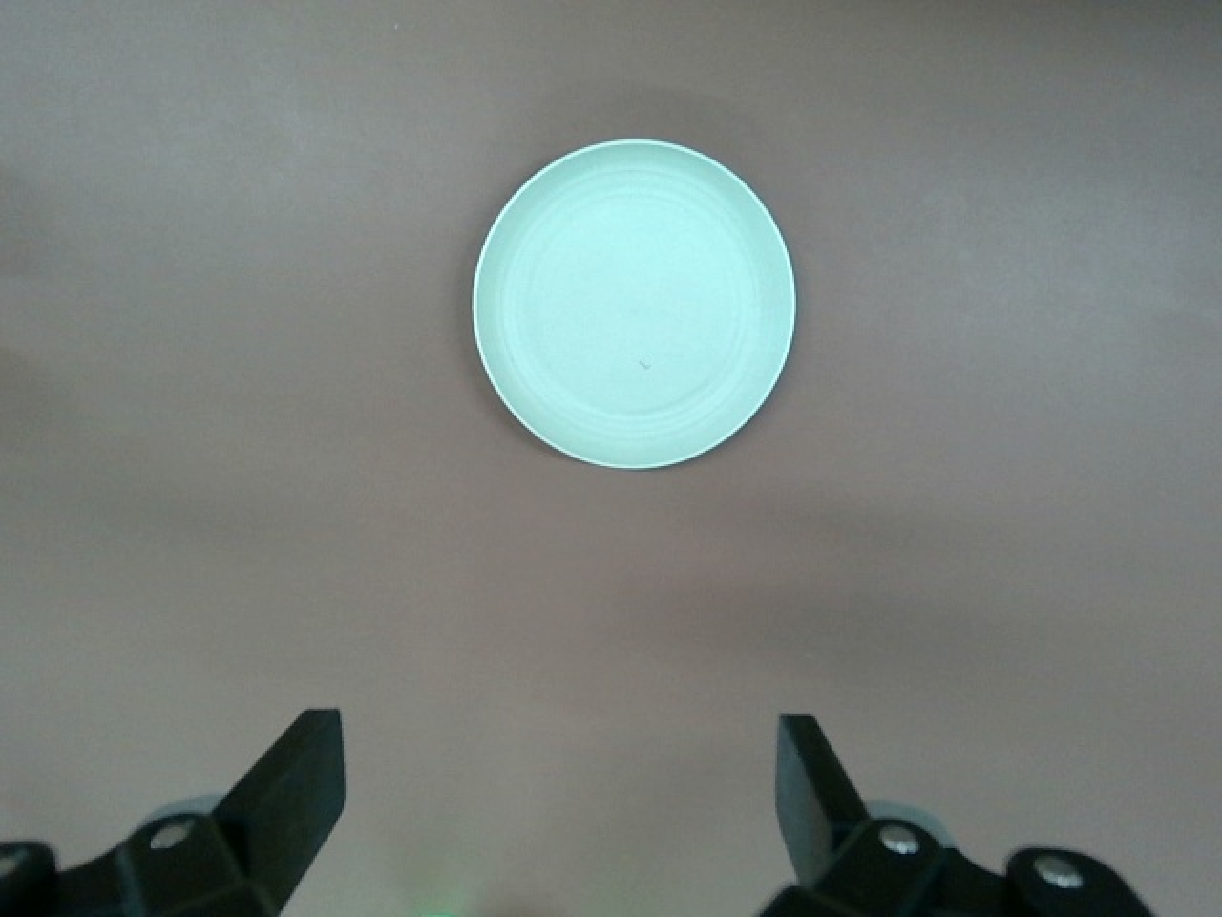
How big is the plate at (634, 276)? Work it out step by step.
Actual size ≈ 22.8 cm
Edges: (634, 140), (634, 467)
Apparent size = 467 - 140 = 327 px
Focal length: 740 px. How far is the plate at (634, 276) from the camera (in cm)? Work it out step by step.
Depth = focal length · actual size / apparent size = 740 · 22.8 / 327 = 51.6 cm
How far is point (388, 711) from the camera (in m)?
0.61
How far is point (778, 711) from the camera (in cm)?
61.9
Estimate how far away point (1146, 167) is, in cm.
53.6
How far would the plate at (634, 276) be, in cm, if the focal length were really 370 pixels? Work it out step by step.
Depth = focal length · actual size / apparent size = 370 · 22.8 / 327 = 25.8 cm
